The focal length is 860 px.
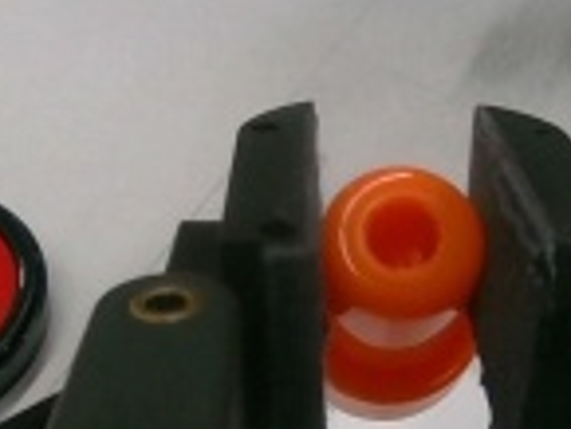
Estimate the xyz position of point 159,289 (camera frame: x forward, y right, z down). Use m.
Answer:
(0.080, -0.012, 0.007)

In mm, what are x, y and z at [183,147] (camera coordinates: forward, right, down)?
(264, -31, -20)

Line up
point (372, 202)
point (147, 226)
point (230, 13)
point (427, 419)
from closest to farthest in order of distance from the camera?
point (372, 202) → point (427, 419) → point (147, 226) → point (230, 13)

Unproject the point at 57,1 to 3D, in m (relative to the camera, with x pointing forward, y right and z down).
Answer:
(0.303, -0.078, -0.073)

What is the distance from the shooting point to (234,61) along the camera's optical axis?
293 millimetres

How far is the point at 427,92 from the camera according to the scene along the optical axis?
295mm

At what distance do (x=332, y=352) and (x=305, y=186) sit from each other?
25 millimetres

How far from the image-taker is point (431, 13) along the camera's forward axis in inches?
12.83

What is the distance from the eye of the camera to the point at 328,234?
0.10 m

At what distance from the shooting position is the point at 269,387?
0.08 meters

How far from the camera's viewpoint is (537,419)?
86 millimetres

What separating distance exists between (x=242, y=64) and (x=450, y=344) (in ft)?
0.66

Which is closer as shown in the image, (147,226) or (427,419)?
(427,419)

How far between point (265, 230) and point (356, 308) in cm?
2.2

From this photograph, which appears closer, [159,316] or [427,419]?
[159,316]

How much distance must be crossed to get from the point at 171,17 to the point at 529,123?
0.716 feet

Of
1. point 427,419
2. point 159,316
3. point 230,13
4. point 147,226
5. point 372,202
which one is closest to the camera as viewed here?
point 159,316

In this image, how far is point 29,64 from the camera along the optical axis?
28.0 centimetres

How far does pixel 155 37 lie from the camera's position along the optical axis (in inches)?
11.68

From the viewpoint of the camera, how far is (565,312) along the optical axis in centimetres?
8.1

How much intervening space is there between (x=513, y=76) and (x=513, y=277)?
231mm
